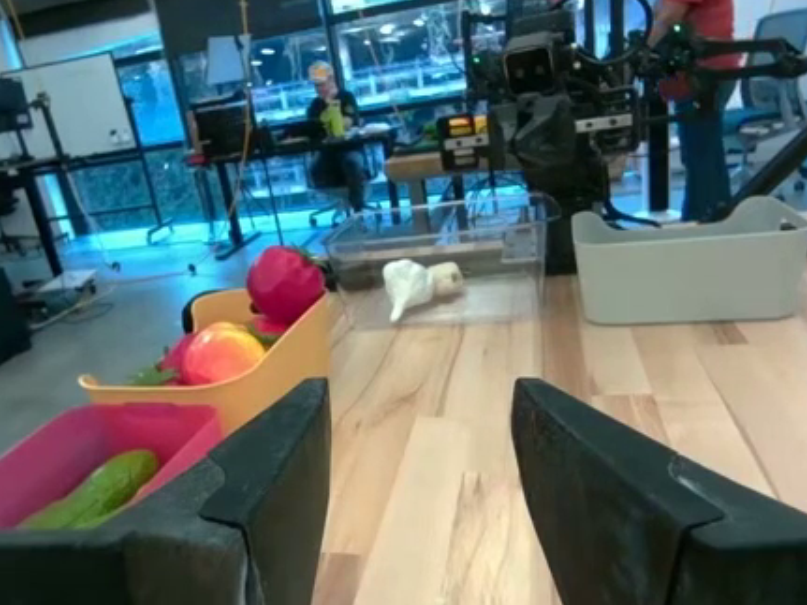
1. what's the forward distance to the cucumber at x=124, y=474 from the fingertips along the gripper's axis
225 mm
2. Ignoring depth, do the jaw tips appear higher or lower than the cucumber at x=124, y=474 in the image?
higher
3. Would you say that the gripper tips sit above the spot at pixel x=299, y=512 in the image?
yes
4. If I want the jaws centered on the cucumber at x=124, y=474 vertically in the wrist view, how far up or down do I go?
176 mm down
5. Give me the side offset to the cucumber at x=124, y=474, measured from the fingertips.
163 mm left
